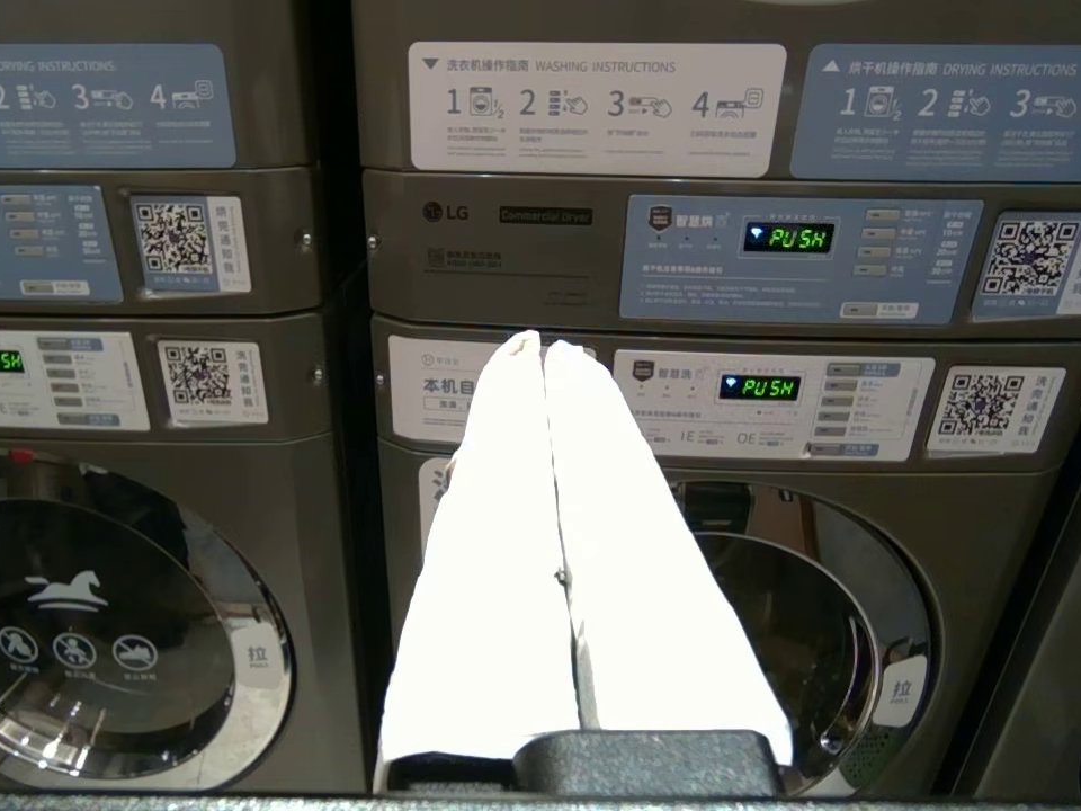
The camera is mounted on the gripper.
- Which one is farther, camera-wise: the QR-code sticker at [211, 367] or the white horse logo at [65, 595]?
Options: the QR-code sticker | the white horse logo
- the white horse logo
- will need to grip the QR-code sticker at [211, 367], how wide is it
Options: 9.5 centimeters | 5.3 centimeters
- 9.5 centimeters
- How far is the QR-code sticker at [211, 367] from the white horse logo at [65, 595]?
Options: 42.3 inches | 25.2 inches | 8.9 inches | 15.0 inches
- 15.0 inches
